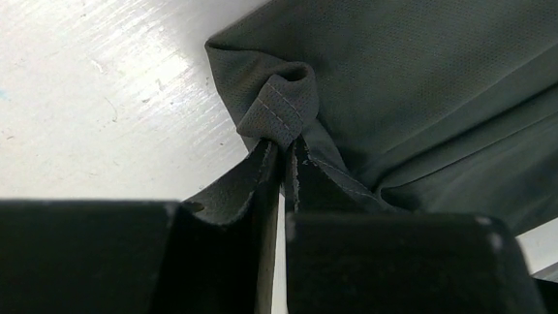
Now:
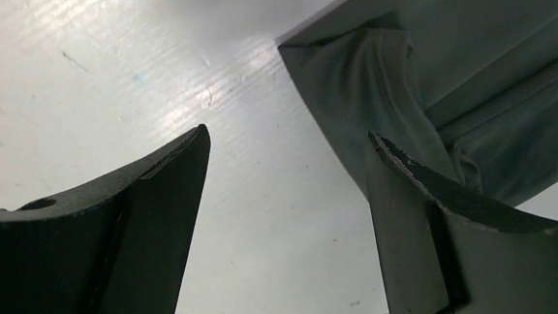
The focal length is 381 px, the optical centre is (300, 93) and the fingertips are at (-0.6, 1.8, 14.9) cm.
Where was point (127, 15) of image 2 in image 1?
out of view
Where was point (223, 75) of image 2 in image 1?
[128, 81]
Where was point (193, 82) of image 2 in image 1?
[87, 94]
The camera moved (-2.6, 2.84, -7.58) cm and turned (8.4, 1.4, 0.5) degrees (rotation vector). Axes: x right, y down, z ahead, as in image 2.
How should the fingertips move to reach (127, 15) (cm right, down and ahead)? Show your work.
Match in image 1: out of view, so can't triangulate
Depth by eye ≈ 19.6 cm
Right of the camera = (x − centre x) × depth ÷ focal length = (127 − 300) × 19.6 ÷ 381 = -8.9 cm
Down from the camera = (y − centre y) × depth ÷ focal length = (15 − 93) × 19.6 ÷ 381 = -4.0 cm
From the fingertips = (right, down, depth) − fingertips = (-8.9, -4.0, 19.6) − (-0.6, 1.8, 14.9) = (-8.3, -5.8, 4.7) cm
Would the fingertips close on that exact spot? no
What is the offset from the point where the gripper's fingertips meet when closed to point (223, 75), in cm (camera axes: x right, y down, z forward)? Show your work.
Match in image 1: (128, 81)
Lens distortion: small
Corrected for the turn = (128, 81) rotated by (-8.4, -1.4, -0.5) degrees = (116, 139)
Parallax in x = 116 − 223 = -107 px
Pixels from centre = 116 − 300 = -184 px
Depth = (focal length × move right − pixels from centre × move ahead) ÷ parallax = (381 × (-2.6) − (-184) × (-7.58)) ÷ (-107) = (-990.6 − 1394.72) ÷ (-107) = -2385.32 ÷ (-107) = 22.3 cm
Right of the camera = (x − centre x) × depth ÷ focal length = (223 − 300) × 22.3 ÷ 381 = -4.5 cm
Down from the camera = (y − centre y) × depth ÷ focal length = (75 − 93) × 22.3 ÷ 381 = -1.1 cm
From the fingertips = (right, down, depth) − fingertips = (-4.5, -1.1, 22.3) − (-0.6, 1.8, 14.9) = (-3.9, -2.9, 7.4) cm
Would the fingertips close on that exact spot? no
